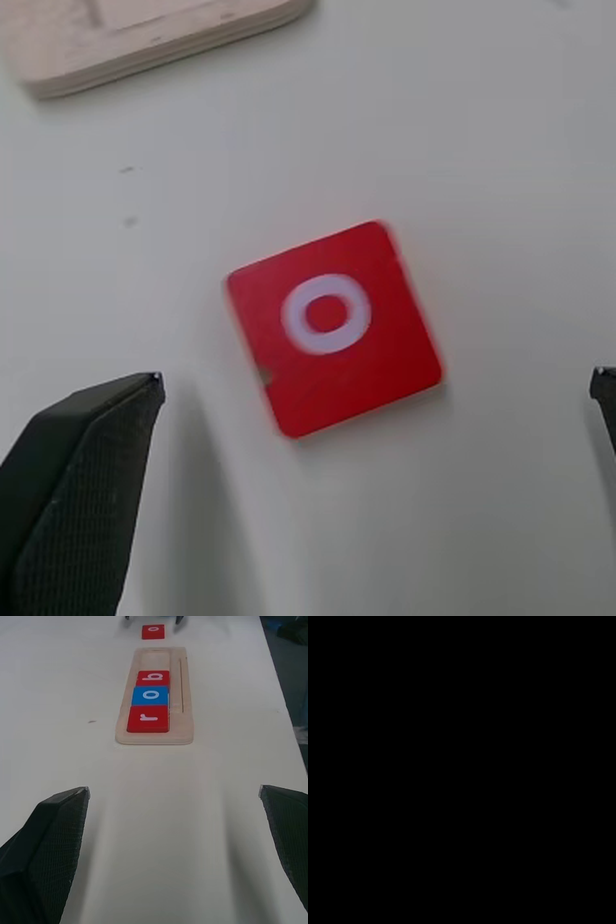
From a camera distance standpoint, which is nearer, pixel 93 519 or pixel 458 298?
pixel 93 519

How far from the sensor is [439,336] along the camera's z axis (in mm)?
127

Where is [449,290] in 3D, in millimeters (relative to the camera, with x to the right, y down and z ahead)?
(28, -3, 128)

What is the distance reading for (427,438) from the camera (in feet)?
0.408

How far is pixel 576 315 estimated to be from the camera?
13.0 centimetres

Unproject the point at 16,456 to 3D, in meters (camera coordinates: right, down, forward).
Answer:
(-0.032, 0.016, 0.070)

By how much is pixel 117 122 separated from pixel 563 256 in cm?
9.7

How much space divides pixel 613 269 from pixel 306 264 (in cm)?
6.5

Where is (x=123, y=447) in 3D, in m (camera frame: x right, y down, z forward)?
(-0.025, 0.019, 0.086)

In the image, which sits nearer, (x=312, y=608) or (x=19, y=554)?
(x=19, y=554)

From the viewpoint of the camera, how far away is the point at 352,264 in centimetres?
11.9

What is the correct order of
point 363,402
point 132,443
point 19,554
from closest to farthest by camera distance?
point 19,554
point 132,443
point 363,402

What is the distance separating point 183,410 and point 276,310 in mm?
29

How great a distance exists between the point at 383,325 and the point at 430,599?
54 millimetres

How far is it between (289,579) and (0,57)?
0.402 ft

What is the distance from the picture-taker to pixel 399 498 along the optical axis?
0.123 meters

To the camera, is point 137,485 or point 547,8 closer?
point 137,485

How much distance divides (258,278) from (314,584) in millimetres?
61

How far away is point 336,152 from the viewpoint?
133mm

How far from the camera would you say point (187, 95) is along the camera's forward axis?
135 millimetres

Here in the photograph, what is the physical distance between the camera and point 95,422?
7.7 centimetres

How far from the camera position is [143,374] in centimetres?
10.3

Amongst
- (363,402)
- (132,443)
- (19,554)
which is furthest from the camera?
(363,402)
